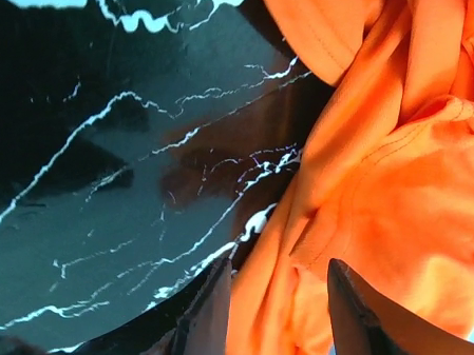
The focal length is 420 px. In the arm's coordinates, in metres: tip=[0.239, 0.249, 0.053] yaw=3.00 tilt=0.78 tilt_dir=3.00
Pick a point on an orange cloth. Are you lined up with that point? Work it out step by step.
Orange cloth: at (438, 48)
Spot straight below the gripper: (198, 199)
Offset right in the picture ≈ 0.097 m
Offset up in the picture ≈ 0.044 m
Picture right, in the arm's axes = (cos(yaw), sin(yaw)) = (cos(3.00), sin(3.00)) = (-0.990, 0.141)
Picture up, in the arm's axes = (-sin(yaw), cos(yaw)) = (-0.141, -0.990)
Move = offset right × picture right + offset up × picture up = 0.097 × (-0.990, 0.141) + 0.044 × (-0.141, -0.990) = (-0.102, -0.030) m
Goal = tip + move = (0.239, 0.249) + (-0.102, -0.030) = (0.137, 0.219) m
Distance to move = √((-0.102)² + (-0.030)²) = 0.106 m
Lined up (within 0.02 m)? 0.106 ≥ 0.02, so no
